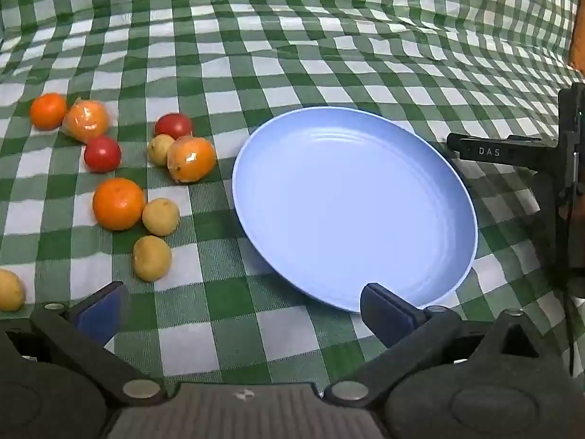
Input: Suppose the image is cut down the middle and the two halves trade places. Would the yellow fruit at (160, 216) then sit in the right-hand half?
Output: yes
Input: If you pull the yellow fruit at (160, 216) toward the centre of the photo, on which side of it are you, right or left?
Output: right
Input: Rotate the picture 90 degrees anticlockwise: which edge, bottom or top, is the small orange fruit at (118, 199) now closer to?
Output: bottom
